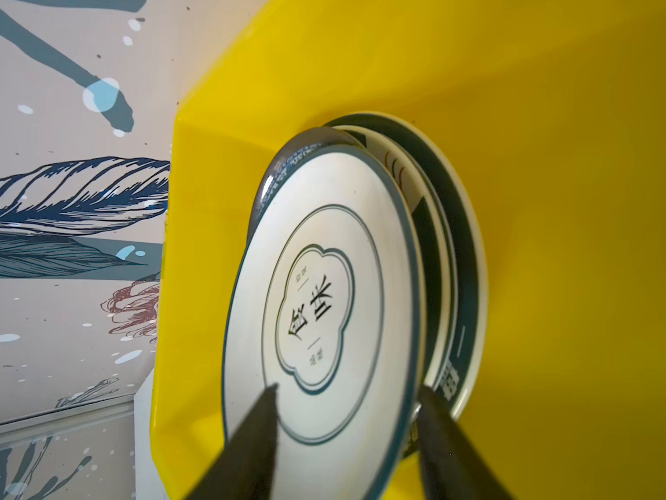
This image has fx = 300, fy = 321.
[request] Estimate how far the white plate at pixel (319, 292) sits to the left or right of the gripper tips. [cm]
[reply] Left by 1.5 centimetres
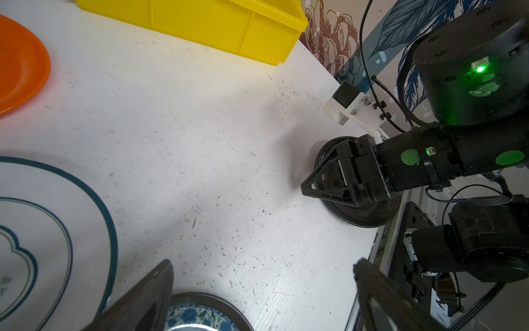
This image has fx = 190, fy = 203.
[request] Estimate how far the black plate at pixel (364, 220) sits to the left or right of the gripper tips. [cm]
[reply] Right by 16.4 centimetres
